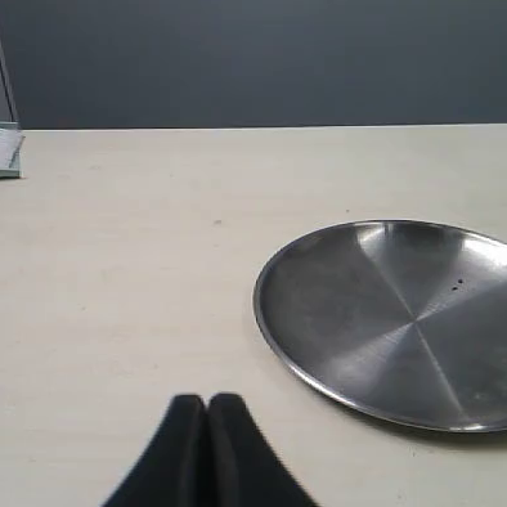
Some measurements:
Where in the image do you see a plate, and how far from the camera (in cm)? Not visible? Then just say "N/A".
column 427, row 322, 39 cm
